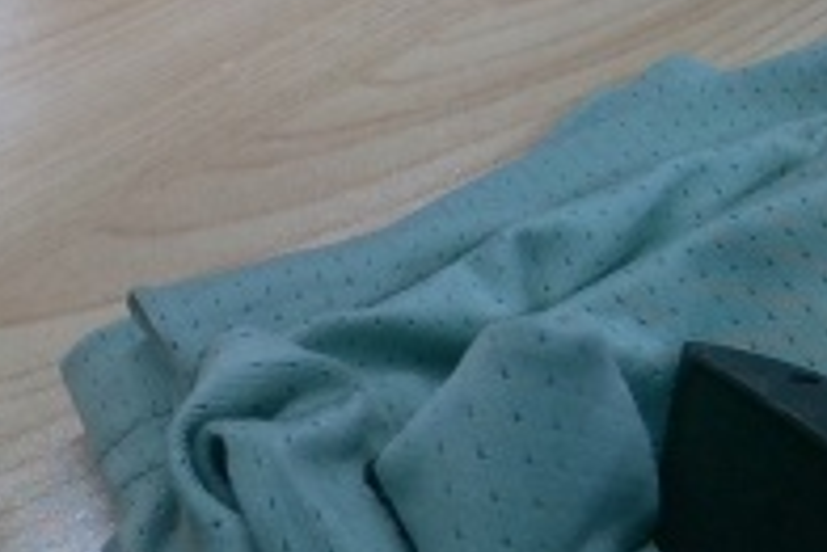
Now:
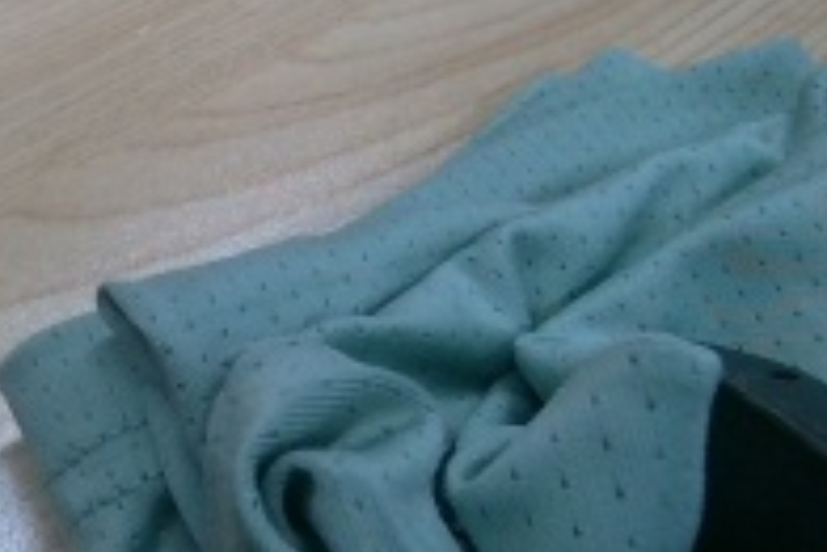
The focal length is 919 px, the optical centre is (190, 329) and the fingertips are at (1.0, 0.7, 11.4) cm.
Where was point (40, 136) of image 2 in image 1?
[128, 163]
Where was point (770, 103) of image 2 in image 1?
out of view
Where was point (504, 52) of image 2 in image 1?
[581, 64]
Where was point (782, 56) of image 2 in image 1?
out of view
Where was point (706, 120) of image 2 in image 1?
[756, 120]
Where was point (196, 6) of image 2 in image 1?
[277, 39]
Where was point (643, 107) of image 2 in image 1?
[688, 111]
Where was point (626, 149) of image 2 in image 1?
[666, 152]
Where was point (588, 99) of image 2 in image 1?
[633, 106]
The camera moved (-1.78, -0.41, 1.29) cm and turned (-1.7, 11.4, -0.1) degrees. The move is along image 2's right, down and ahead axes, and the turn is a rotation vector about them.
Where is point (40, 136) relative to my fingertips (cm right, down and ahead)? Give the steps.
In image 1: (128, 163)
Lens distortion: small
Corrected for the turn = (128, 163) rotated by (1.7, -11.4, 0.1) degrees = (-61, 128)
Parallax in x = -61 − 40 = -101 px
Pixels from centre = -61 − 190 = -251 px
Depth = (focal length × move right − pixels from centre × move ahead) ÷ parallax = (919 × (-1.78) − (-251) × 1.29) ÷ (-101) = (-1635.82 − (-323.79)) ÷ (-101) = -1312.03 ÷ (-101) = 13.0 cm
Right of the camera = (x − centre x) × depth ÷ focal length = (40 − 190) × 13.0 ÷ 919 = -2.1 cm
Down from the camera = (y − centre y) × depth ÷ focal length = (136 − 329) × 13.0 ÷ 919 = -2.7 cm
From the fingertips = (right, down, depth) − fingertips = (-2.1, -2.7, 13.0) − (1.0, 0.7, 11.4) = (-3.1, -3.4, 1.6) cm
Is that point where the fingertips would close? no
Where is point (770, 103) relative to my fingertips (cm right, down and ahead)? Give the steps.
In image 1: out of view, so can't triangulate
Depth by eye ≈ 10.8 cm
Right of the camera = (x − centre x) × depth ÷ focal length = (770 − 190) × 10.8 ÷ 919 = 6.8 cm
Down from the camera = (y − centre y) × depth ÷ focal length = (103 − 329) × 10.8 ÷ 919 = -2.7 cm
From the fingertips = (right, down, depth) − fingertips = (6.8, -2.7, 10.8) − (1.0, 0.7, 11.4) = (5.8, -3.4, -0.6) cm
Is that point where the fingertips would close? no
